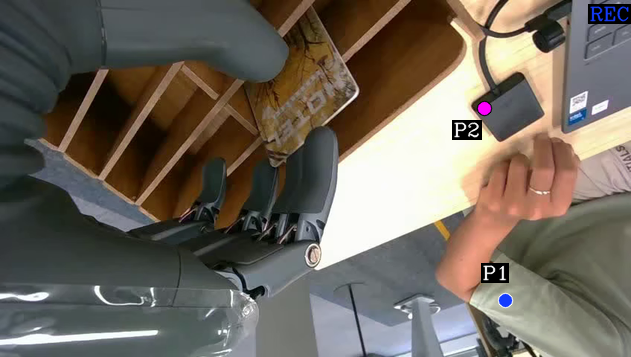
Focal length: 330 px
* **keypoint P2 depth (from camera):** 39.3 centimetres
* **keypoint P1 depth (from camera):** 51.4 centimetres
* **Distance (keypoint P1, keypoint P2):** 31.3 centimetres
